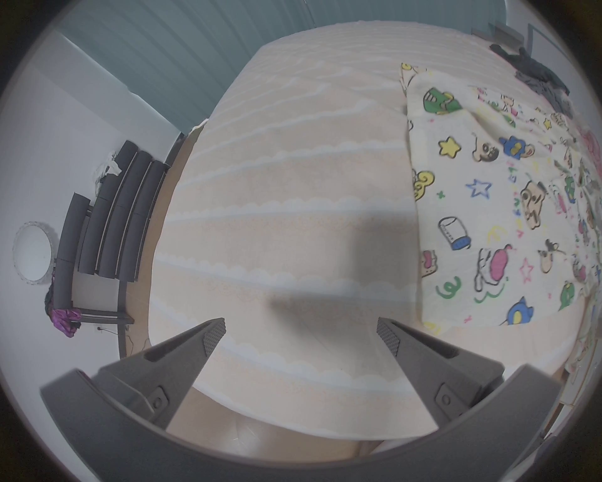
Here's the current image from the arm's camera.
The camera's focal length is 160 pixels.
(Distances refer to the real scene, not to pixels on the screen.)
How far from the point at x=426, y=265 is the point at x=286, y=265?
123mm
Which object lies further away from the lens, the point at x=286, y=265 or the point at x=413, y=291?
the point at x=286, y=265
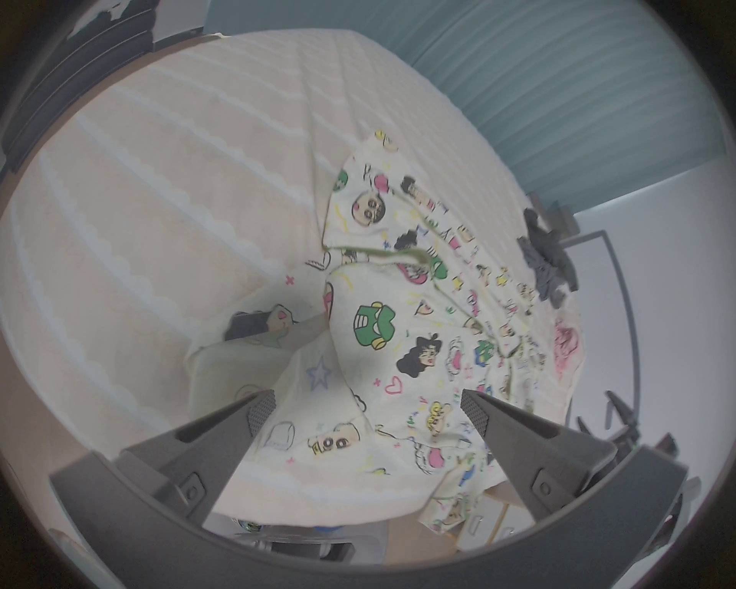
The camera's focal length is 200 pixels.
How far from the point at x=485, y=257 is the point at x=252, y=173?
378mm
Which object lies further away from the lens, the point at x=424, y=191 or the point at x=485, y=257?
the point at x=485, y=257
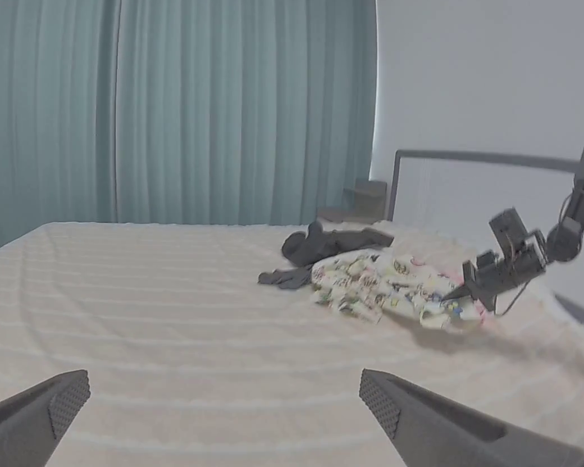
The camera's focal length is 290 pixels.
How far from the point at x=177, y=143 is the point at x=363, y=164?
1260mm
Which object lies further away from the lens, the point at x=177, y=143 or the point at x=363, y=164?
the point at x=363, y=164
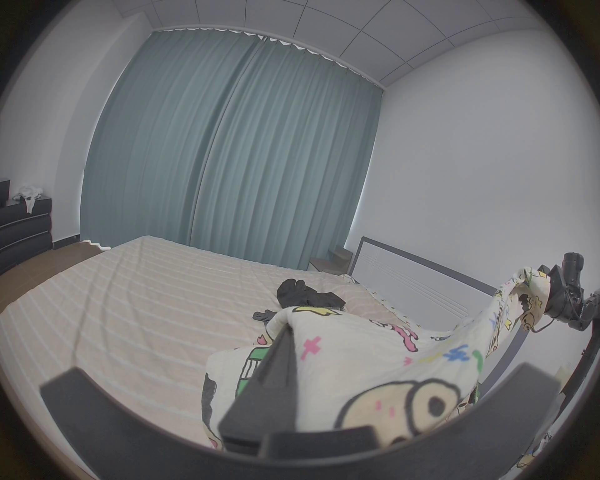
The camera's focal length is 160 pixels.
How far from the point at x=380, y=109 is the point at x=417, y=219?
1677mm
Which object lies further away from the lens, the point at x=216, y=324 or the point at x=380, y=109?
the point at x=380, y=109
